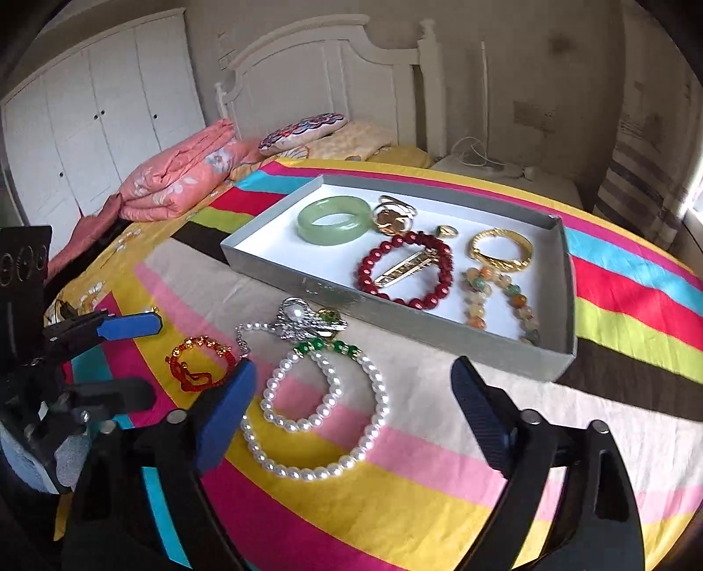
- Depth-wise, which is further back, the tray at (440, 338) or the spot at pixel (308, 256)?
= spot at pixel (308, 256)
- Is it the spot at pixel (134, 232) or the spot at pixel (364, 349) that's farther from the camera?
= spot at pixel (134, 232)
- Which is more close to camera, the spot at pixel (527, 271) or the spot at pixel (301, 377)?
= spot at pixel (301, 377)
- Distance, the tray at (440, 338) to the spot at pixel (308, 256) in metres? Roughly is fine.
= 0.15
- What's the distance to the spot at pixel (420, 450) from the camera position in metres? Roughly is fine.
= 0.12
